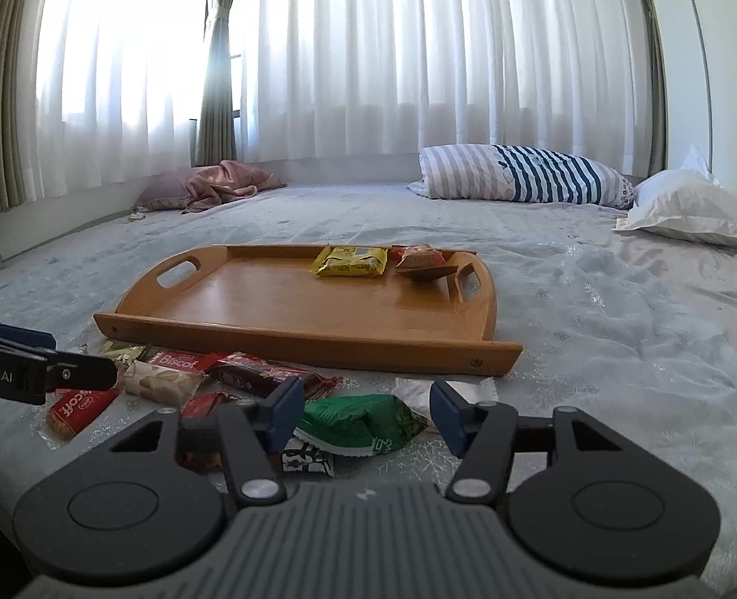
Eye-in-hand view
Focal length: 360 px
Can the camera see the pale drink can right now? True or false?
False.
